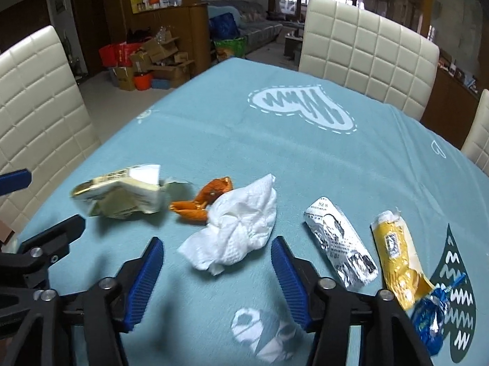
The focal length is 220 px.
- Would you mind estimating how wide the tissue at (242, 217) is?
- about 0.042 m
- How far is the silver wrapper at (350, 259) from me, looking through this camera?
- about 0.122 m
- What's the range from the camera to the yellow wrapper at (391, 237)?
- about 0.129 m
